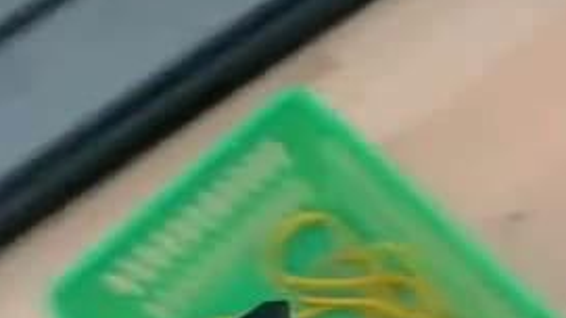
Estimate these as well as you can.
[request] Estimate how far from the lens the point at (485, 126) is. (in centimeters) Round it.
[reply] about 27 cm
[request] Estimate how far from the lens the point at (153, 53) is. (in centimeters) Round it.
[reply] about 150 cm
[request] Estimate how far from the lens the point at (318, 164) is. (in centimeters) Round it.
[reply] about 26 cm
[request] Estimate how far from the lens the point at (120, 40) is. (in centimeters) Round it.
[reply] about 154 cm
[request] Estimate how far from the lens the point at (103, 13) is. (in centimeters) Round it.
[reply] about 159 cm
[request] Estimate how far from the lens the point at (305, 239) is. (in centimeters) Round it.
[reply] about 27 cm
